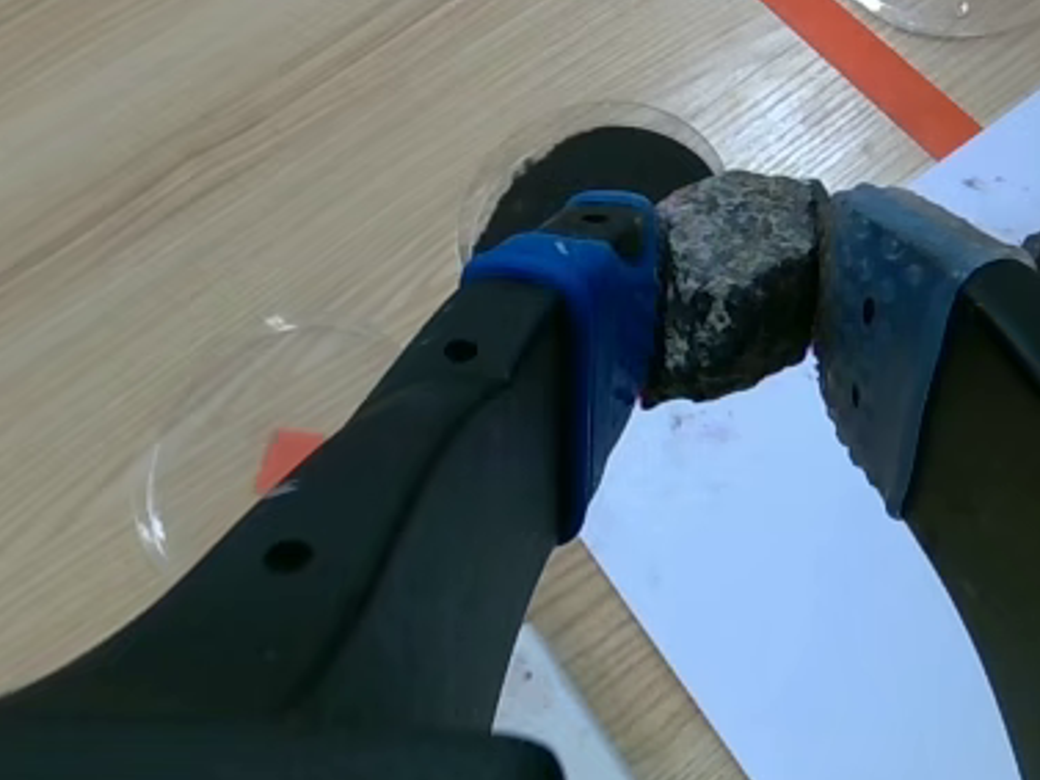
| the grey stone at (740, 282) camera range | 14.1 centimetres. |
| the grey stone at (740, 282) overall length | 3.0 centimetres. |
